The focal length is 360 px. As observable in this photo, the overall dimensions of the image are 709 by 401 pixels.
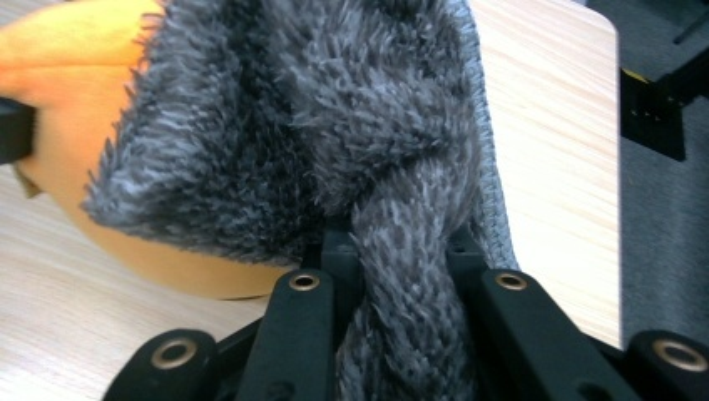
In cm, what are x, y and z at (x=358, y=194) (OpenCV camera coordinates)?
(0.1, -0.1, 8.4)

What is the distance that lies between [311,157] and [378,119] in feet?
0.06

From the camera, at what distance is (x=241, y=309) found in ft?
0.64

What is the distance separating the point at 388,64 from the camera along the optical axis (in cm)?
7.7

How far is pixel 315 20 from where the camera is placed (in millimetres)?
74

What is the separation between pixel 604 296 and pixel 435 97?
0.771 ft

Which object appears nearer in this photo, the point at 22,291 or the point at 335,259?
the point at 335,259

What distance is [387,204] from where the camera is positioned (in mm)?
78

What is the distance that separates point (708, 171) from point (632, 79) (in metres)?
0.42

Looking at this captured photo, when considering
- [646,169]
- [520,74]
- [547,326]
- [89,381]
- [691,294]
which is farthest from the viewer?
[646,169]

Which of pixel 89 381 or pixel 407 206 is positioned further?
pixel 89 381

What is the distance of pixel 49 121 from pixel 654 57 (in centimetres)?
200.3

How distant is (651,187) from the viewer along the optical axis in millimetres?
1165

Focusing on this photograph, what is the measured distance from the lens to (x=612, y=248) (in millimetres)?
257

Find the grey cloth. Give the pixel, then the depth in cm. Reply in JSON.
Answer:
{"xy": [335, 107], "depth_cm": 7.4}

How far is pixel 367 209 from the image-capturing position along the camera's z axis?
0.263 ft

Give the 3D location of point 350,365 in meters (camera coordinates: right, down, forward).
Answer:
(-0.001, 0.032, 0.071)

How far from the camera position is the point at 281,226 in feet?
0.29
